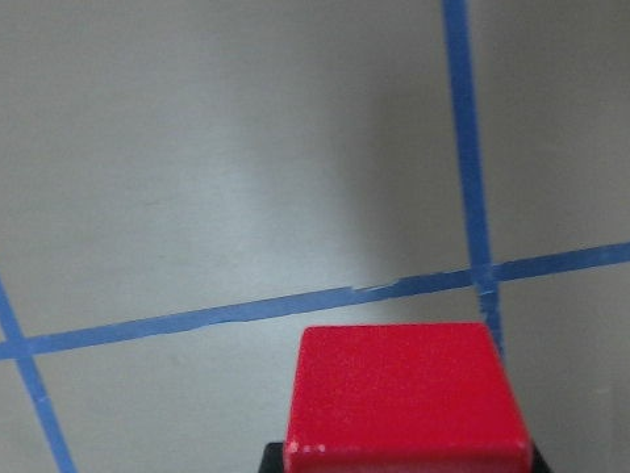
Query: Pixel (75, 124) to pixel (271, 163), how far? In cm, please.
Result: I get 9.0 cm.
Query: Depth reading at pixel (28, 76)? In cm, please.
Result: Roughly 27.7 cm.
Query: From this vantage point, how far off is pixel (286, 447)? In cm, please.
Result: About 12.4 cm.
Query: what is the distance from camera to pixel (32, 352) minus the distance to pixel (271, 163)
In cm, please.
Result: By about 4.6 cm.
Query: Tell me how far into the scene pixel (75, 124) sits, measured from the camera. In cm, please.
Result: It's about 28.2 cm away.
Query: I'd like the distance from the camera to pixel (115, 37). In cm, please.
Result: I'd estimate 26.8 cm.
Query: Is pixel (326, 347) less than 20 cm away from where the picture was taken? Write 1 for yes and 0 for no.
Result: 1
